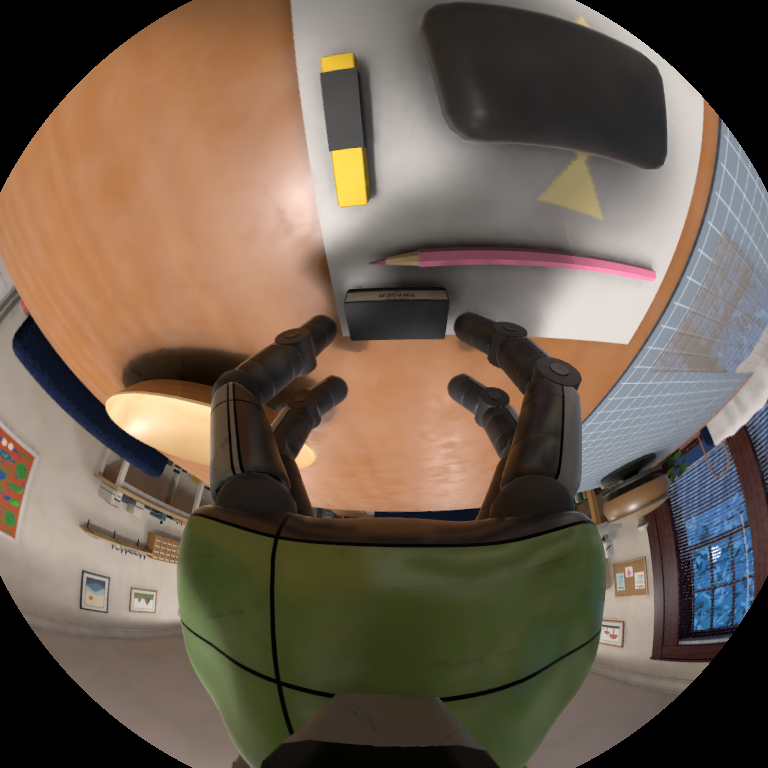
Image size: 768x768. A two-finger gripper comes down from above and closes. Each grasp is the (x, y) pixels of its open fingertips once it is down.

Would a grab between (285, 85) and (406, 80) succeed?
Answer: Yes

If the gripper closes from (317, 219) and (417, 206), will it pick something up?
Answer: No

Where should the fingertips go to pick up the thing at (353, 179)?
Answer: [[290, 117], [406, 98]]

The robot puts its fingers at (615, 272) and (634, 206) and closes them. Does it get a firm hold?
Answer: No

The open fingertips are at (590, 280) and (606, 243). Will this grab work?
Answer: Yes

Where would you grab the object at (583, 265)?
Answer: [[577, 280], [586, 238]]

